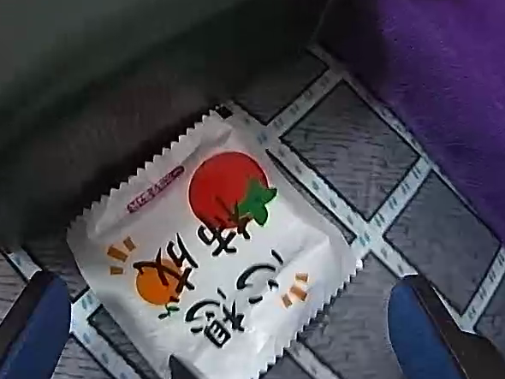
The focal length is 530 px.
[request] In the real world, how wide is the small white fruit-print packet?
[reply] ~61 millimetres.
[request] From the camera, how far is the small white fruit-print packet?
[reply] ~134 millimetres.
